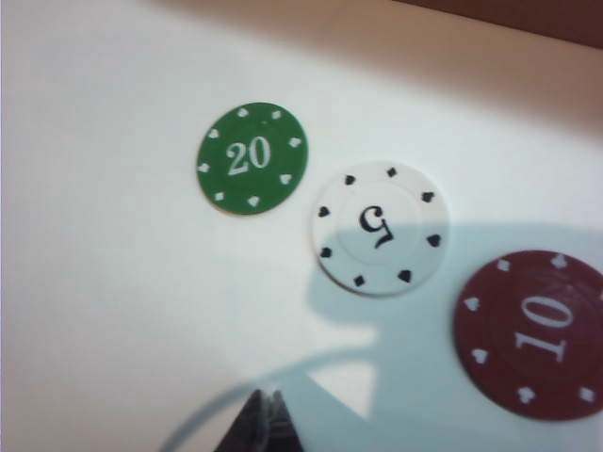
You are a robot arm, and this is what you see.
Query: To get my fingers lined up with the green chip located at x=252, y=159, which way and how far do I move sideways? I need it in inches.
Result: 0.4 in left
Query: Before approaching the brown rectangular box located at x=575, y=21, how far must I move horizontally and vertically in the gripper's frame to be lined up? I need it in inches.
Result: 3.1 in right, 2.7 in up
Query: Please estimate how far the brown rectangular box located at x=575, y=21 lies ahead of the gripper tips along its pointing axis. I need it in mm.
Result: 64 mm
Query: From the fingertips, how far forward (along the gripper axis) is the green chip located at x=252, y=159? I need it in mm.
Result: 68 mm
